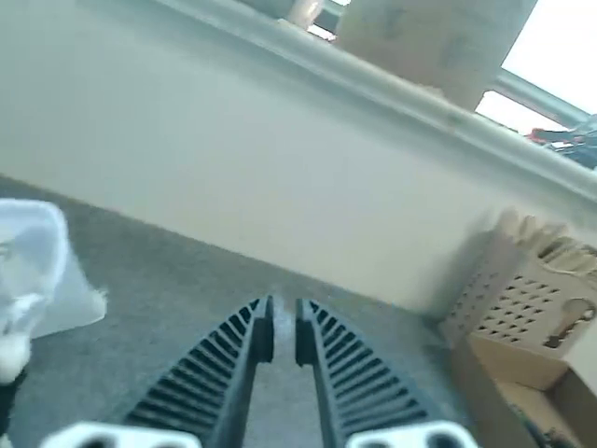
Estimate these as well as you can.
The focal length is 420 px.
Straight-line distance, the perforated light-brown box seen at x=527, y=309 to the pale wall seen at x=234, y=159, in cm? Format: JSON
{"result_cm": 43.2}
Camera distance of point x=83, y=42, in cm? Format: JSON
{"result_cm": 43.5}
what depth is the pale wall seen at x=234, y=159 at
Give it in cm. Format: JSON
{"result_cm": 50.1}
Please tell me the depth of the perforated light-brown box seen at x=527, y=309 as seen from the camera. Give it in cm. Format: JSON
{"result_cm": 56.7}
